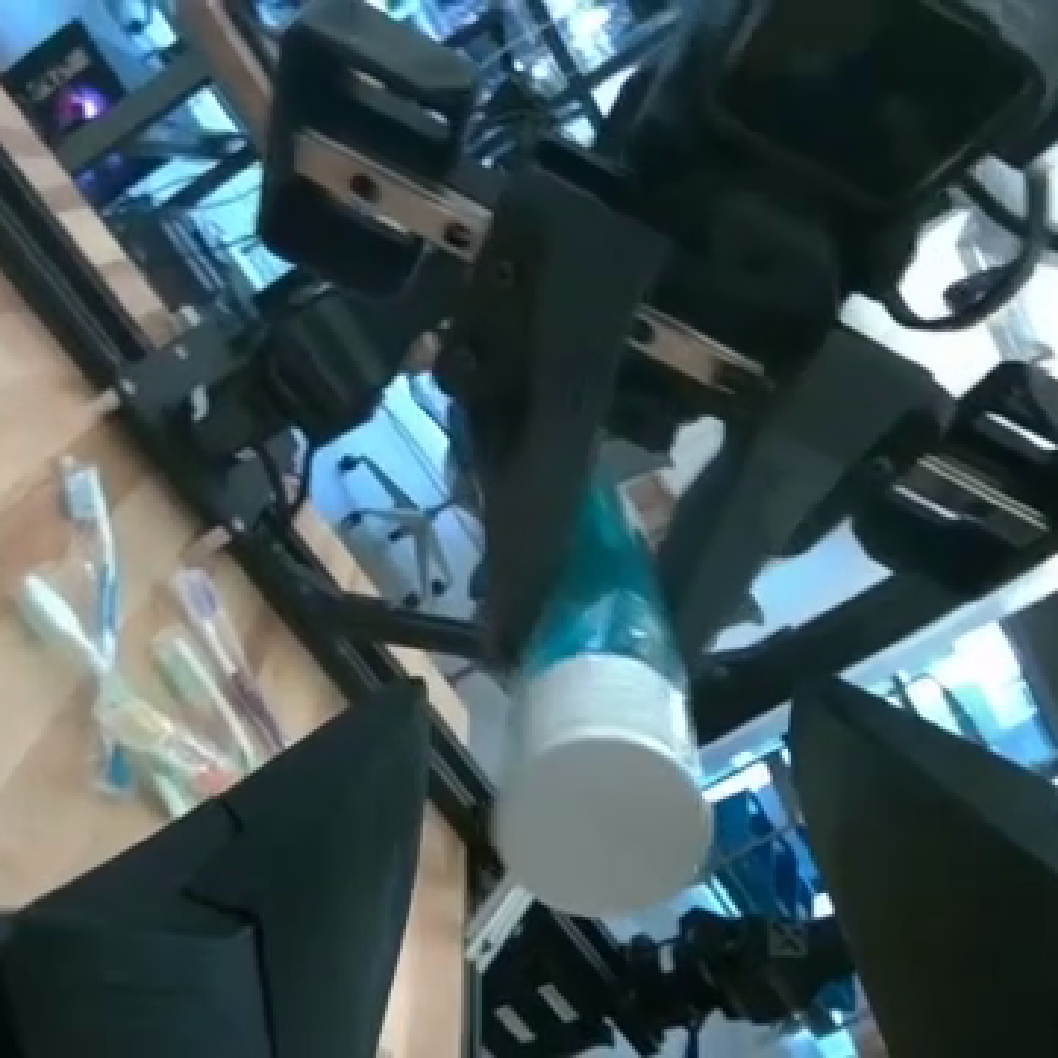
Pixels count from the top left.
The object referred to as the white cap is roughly 1.1 inches long.
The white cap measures 0.8 inches across.
